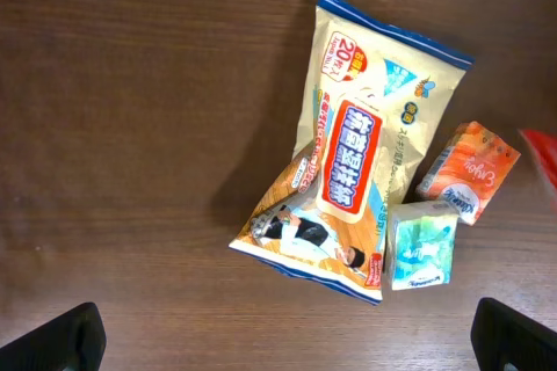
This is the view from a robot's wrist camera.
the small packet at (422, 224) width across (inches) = 2.2
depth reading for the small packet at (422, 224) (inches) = 11.8
